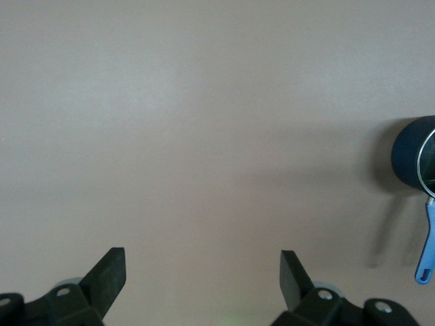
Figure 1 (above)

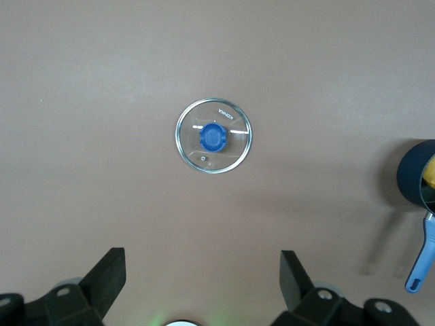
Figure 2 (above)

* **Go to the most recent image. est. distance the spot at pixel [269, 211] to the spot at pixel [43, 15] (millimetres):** 668
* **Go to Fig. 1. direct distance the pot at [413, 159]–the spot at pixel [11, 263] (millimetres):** 910
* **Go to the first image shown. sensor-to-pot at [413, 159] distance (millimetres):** 496
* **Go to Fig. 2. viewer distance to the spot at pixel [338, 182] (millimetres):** 620
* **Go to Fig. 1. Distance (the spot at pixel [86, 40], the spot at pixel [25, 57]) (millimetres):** 130
